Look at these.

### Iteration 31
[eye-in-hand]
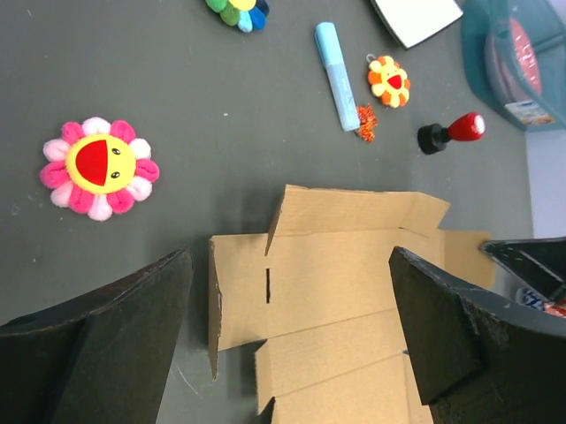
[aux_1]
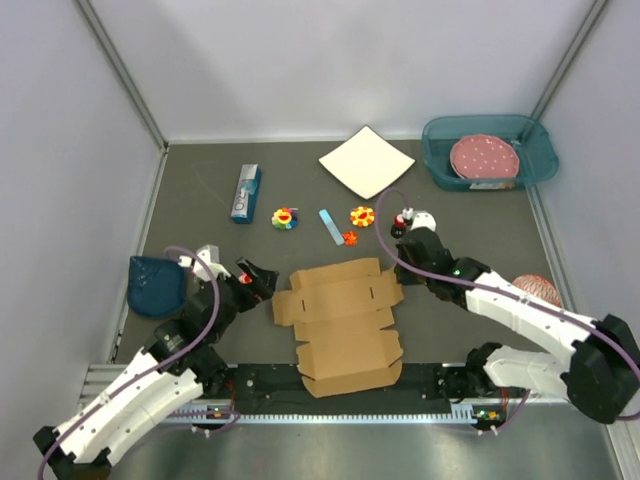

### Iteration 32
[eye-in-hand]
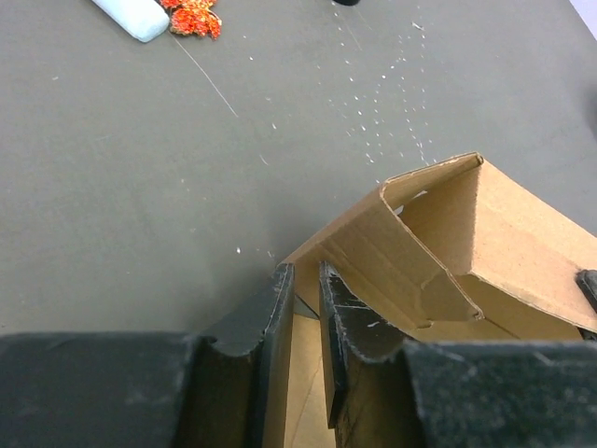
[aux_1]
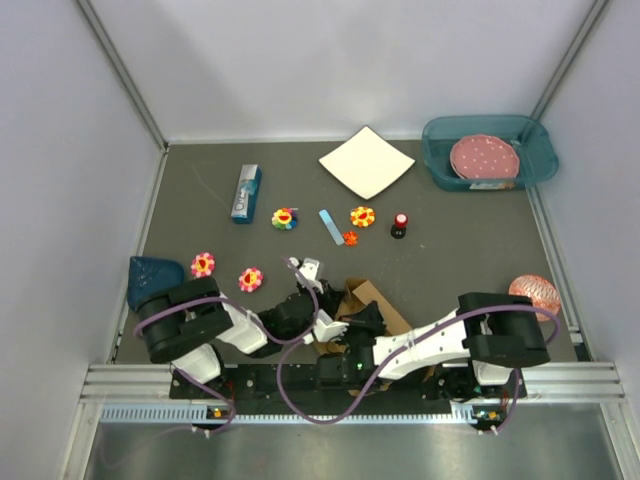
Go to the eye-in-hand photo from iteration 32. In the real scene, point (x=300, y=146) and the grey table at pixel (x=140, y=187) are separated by 9cm, point to point.
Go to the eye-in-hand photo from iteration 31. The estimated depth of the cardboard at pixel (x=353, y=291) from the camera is 35cm.
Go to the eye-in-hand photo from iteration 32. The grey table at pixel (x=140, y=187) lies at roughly 17cm from the camera.
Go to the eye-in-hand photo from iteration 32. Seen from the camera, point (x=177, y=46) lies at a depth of 20cm.
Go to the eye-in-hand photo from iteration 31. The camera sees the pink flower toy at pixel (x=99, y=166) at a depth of 22cm.
